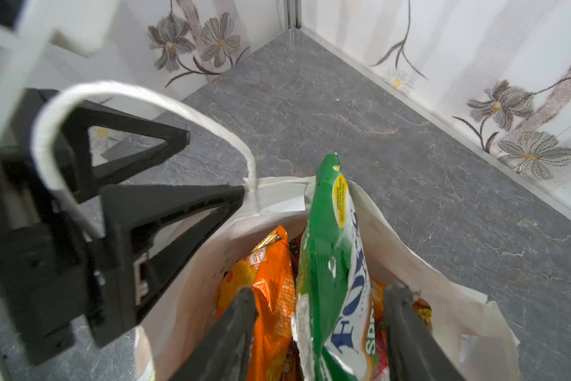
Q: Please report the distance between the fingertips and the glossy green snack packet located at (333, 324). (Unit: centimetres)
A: The fingertips are 3.3 cm from the glossy green snack packet located at (333, 324).
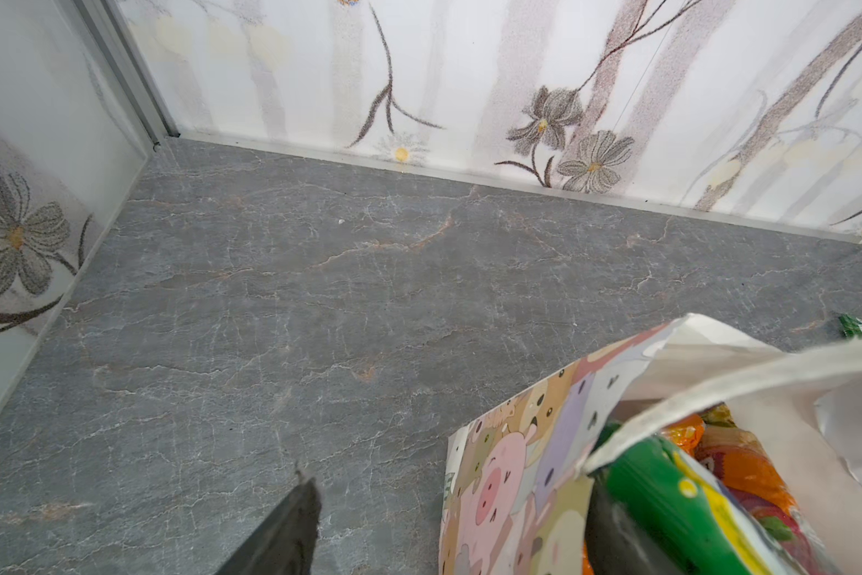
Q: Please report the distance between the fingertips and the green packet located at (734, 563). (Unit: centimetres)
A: The fingertips are 6.1 cm from the green packet located at (734, 563).
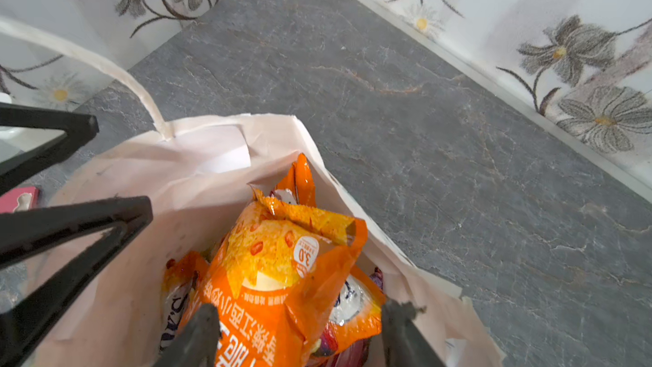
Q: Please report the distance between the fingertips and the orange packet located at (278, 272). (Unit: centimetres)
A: The fingertips are 6.4 cm from the orange packet located at (278, 272).
